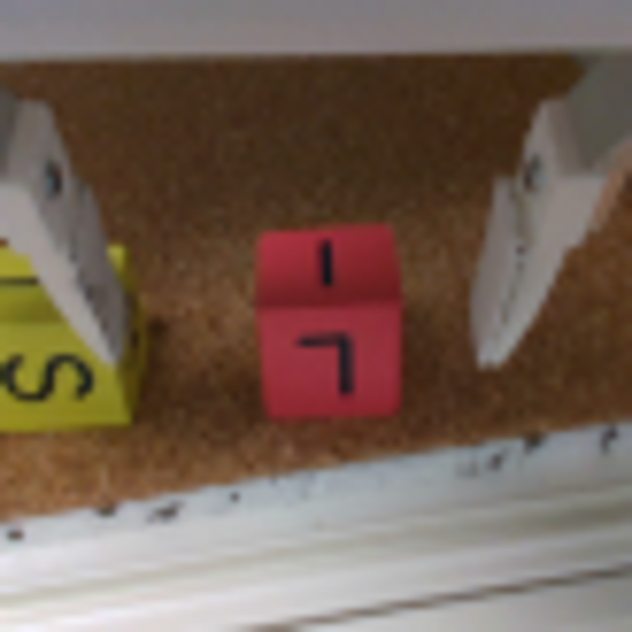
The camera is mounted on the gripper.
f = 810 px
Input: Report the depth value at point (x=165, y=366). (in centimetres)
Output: 21.2 cm
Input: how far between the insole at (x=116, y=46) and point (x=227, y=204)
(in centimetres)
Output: no insole in this image
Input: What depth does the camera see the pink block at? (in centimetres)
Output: 17.6 cm
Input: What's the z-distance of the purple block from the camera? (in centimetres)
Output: not found
